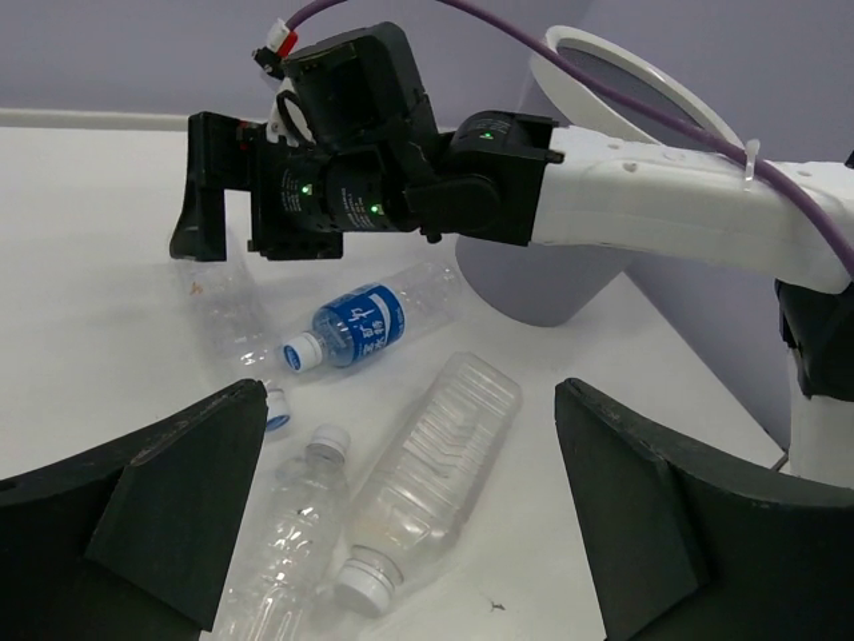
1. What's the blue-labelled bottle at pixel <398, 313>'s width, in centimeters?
6.3 cm
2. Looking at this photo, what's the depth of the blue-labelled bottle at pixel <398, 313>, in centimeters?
51.3 cm
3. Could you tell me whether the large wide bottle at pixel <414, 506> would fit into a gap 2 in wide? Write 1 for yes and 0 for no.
0
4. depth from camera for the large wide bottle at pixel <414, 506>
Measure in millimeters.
365 mm
